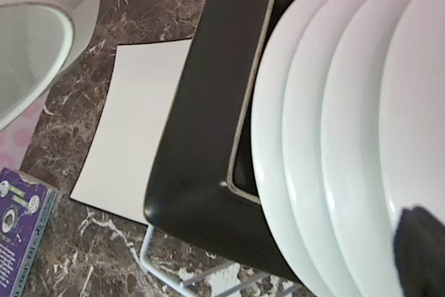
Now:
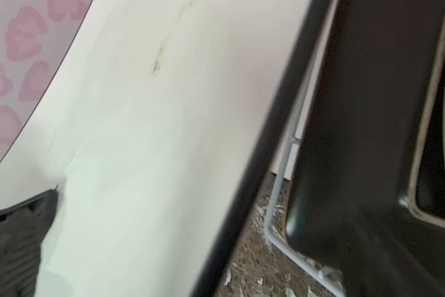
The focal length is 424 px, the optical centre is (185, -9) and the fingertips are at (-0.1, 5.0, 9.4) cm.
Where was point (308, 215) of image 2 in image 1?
[163, 204]
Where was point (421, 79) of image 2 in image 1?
[239, 97]
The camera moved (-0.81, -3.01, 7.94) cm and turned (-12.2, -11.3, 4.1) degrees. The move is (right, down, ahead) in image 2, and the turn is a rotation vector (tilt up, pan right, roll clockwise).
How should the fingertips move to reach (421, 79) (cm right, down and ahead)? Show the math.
In image 1: (239, 97)
Lens distortion: small
Corrected for the turn = (239, 97) rotated by (12.2, 11.3, -4.1) degrees = (329, 0)
Shift in x = 329 - 421 = -92 px
Pixels from centre = 329 - 185 = 144 px
Depth = (focal length * move right - pixels from centre * move ahead) / shift = (424 * (-0.81) - 144 * 7.94) / (-92) = (-343.44 - 1143.36) / (-92) = -1486.8 / (-92) = 16.2 cm
Right of the camera = (x - centre x) * depth / focal length = (421 - 185) * 16.2 / 424 = 9.0 cm
Down from the camera = (y - centre y) * depth / focal length = (79 - (-9)) * 16.2 / 424 = 3.4 cm
Offset = (right, down, depth) - fingertips = (9.0, 3.4, 16.2) - (-0.1, 5.0, 9.4) = (9.1, -1.6, 6.8) cm
If I closed now, would that point be between the fingertips? no
